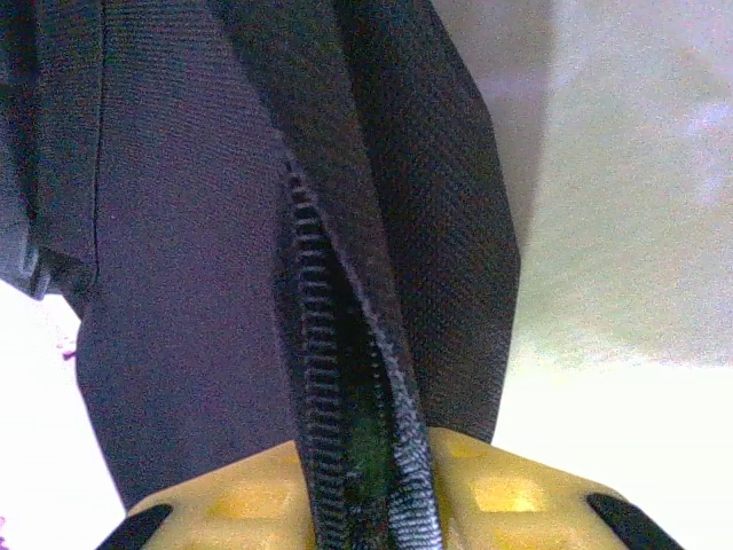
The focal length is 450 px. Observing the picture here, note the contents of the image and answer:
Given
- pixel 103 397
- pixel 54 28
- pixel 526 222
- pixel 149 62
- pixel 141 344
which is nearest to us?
pixel 526 222

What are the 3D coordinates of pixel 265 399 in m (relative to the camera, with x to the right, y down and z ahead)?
(-0.035, 0.041, 0.148)

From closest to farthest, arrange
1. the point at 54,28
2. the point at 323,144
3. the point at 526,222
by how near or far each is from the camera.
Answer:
the point at 323,144
the point at 526,222
the point at 54,28

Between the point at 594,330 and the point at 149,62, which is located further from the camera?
the point at 149,62

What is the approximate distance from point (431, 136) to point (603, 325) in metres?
0.051

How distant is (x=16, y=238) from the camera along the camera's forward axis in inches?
8.09

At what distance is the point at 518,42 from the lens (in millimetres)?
76

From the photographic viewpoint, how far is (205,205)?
0.140 metres

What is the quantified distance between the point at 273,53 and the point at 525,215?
5.6 centimetres

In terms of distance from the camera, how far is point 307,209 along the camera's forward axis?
0.065 meters

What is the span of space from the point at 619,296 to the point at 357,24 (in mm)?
72

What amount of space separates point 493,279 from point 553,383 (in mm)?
31

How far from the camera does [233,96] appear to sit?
121 millimetres

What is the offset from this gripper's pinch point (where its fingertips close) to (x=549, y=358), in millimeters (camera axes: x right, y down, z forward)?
(39, -18, 9)

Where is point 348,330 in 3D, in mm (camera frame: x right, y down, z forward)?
(-3, 8, 69)

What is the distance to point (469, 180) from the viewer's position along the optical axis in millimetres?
89

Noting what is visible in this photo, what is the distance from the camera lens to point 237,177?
0.129 m

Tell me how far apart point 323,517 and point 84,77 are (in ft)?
0.556

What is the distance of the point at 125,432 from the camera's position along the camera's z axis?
0.212 m

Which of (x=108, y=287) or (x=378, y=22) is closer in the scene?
(x=378, y=22)

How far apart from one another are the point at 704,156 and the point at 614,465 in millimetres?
73

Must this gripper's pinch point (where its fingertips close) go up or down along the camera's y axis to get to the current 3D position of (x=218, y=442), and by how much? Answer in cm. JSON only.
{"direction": "down", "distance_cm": 2.9}

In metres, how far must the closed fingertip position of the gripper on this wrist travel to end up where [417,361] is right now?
0.021

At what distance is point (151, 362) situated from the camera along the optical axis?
0.608 feet

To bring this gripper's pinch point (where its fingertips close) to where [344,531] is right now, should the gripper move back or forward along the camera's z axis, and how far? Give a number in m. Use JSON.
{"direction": "back", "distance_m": 0.025}

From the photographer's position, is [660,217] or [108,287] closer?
[660,217]

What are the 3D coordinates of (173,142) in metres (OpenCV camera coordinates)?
(-0.062, -0.042, 0.141)
